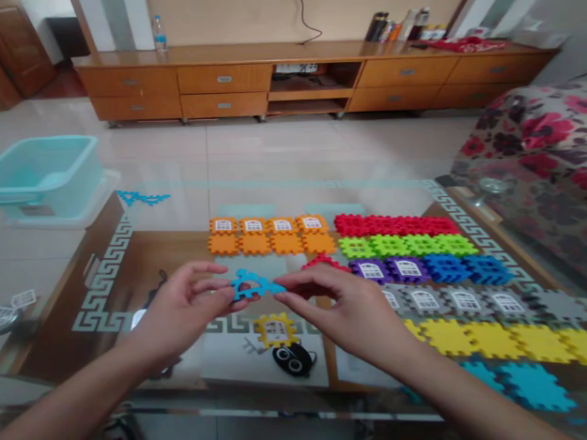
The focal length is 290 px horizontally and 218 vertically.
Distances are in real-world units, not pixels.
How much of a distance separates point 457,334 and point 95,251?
0.683 m

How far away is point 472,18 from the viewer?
5.882 feet

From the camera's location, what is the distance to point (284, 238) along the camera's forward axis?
21.37 inches

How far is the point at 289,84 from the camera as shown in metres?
1.761

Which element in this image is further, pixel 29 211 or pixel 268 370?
pixel 268 370

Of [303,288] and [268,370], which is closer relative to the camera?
[303,288]

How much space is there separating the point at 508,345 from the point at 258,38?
80.42 inches

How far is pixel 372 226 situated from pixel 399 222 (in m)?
0.054

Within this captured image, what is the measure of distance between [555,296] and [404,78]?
1.667 m

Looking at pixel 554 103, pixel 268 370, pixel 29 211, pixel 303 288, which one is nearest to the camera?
pixel 303 288

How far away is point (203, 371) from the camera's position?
561 mm

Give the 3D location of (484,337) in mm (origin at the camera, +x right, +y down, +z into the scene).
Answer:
(233, 195, 465)

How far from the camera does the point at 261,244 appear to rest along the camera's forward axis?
20.71 inches

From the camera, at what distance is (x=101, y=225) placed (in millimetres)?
630

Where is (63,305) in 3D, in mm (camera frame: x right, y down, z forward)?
(-454, 231, 509)

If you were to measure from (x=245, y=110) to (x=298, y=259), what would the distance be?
1535 mm

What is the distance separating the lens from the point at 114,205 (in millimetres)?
657

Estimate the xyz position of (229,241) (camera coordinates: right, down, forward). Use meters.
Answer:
(-0.116, 0.052, 0.517)

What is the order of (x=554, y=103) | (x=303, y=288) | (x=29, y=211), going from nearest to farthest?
1. (x=303, y=288)
2. (x=29, y=211)
3. (x=554, y=103)

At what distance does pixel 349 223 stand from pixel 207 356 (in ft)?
1.455

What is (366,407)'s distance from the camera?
0.712m

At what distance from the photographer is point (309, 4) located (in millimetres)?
1561
